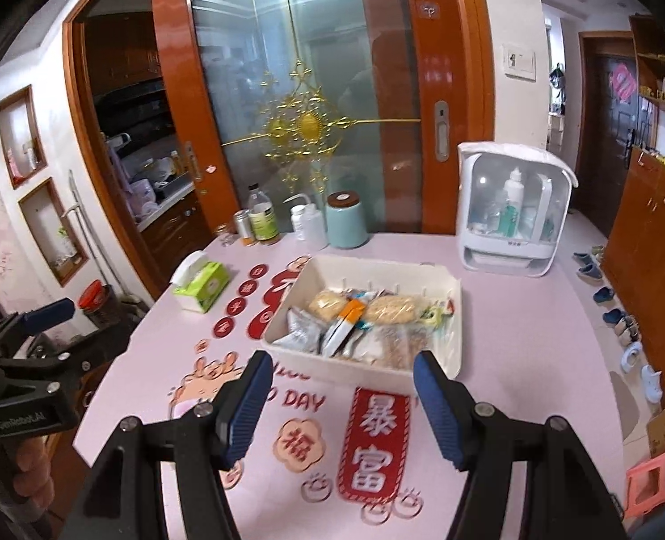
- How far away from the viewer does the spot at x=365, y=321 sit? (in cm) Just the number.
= 49.6
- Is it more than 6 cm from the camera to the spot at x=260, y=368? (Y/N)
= Y
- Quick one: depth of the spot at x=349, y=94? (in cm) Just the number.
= 60.5
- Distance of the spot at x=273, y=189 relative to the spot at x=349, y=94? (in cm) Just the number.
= 38.3
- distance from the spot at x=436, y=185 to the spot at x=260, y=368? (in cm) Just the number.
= 71.1
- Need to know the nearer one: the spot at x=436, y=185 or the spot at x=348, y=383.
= spot at x=348, y=383
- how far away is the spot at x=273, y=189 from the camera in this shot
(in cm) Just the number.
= 84.2
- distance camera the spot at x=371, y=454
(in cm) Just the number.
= 32.9
